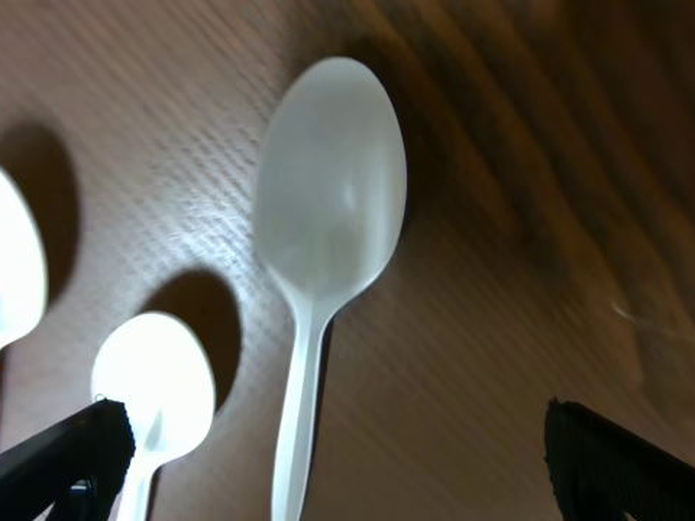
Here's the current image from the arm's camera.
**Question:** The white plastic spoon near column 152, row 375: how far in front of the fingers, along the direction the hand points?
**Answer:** 4.6 centimetres

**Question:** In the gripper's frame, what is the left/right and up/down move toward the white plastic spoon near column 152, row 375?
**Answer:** 5.6 centimetres left, then 2.6 centimetres down

